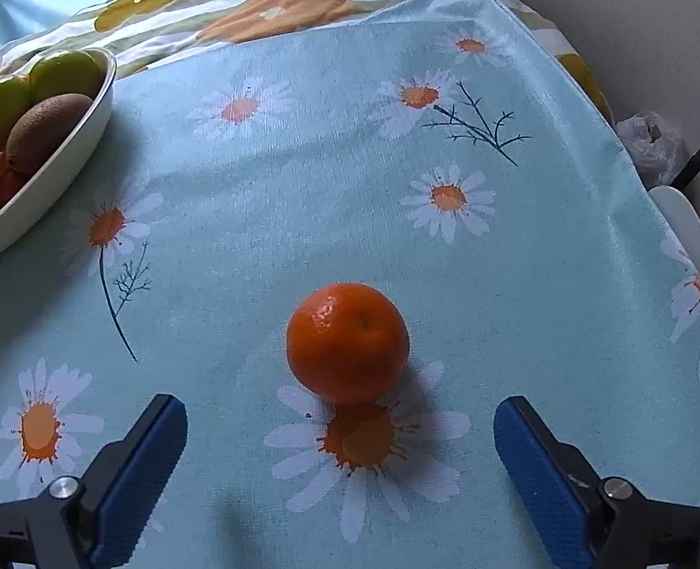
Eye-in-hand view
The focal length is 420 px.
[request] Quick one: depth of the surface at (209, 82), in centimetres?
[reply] 23.3 cm.
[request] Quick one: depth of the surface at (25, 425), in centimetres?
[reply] 13.2 cm.
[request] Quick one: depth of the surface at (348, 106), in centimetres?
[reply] 20.5 cm.
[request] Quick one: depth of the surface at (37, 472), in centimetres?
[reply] 12.2 cm.
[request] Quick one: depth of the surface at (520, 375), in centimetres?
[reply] 13.1 cm.
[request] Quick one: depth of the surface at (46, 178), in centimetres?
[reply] 16.1 cm.
